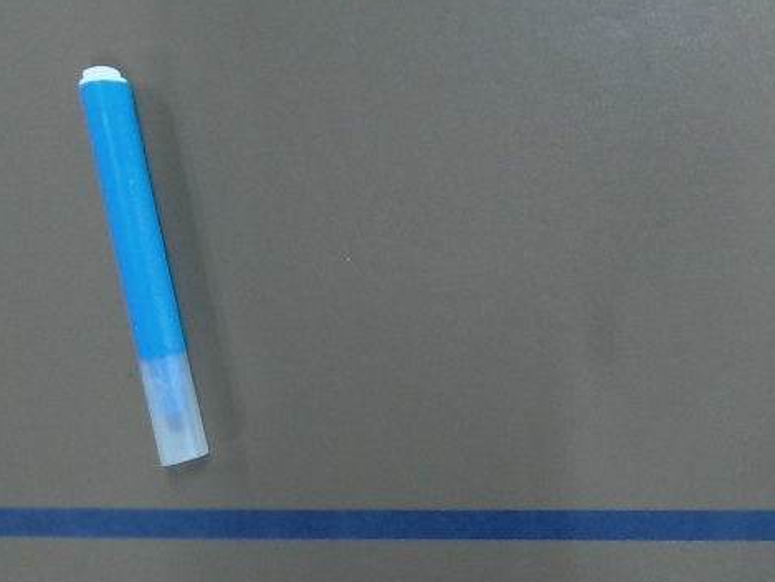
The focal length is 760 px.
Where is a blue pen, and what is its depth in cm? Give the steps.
Location: (106, 95)
Edge pixels: (100, 66), (186, 460)
Size in the image = √((186 - 100)² + (460 - 66)²) = 403 px
True size ≈ 13.3 cm
Distance = focal length × true size / size in the image = 760 × 13.3 / 403 = 25.1 cm
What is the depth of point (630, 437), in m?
0.252
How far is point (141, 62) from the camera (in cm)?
26.2
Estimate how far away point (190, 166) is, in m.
0.261
